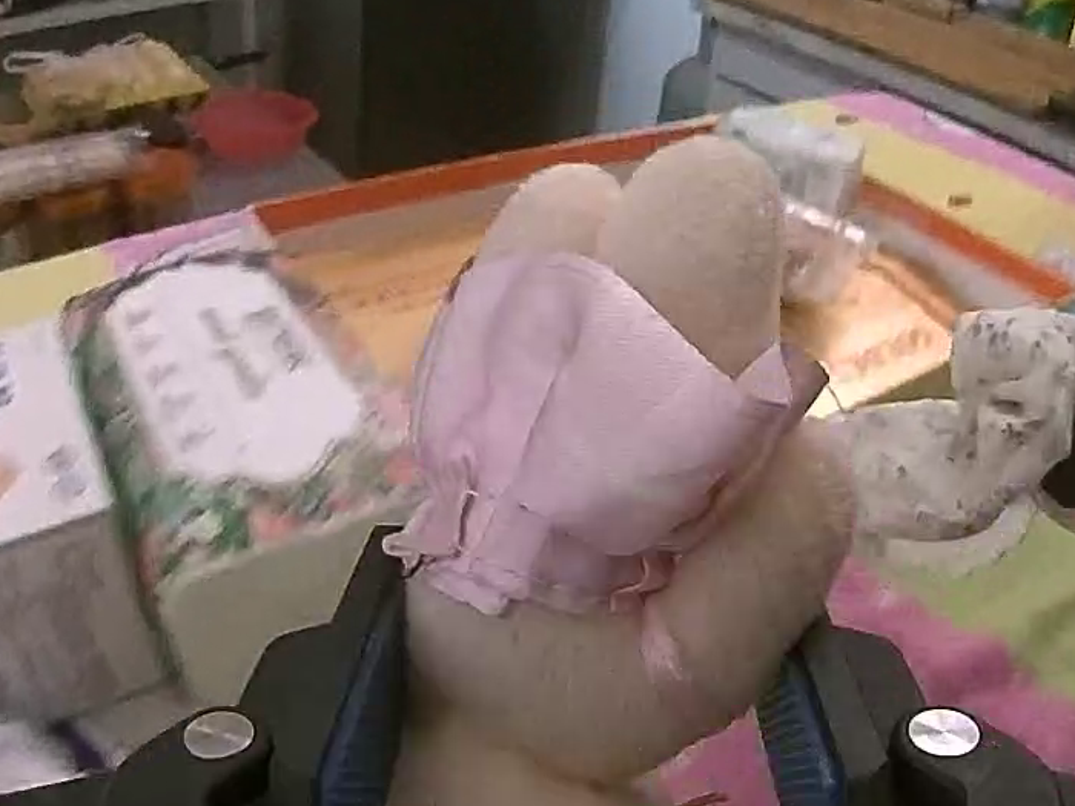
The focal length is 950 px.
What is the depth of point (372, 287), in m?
0.40
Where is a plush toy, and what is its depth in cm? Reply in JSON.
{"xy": [628, 533], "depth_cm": 9.1}
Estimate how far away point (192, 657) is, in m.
0.20
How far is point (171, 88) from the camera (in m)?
1.36
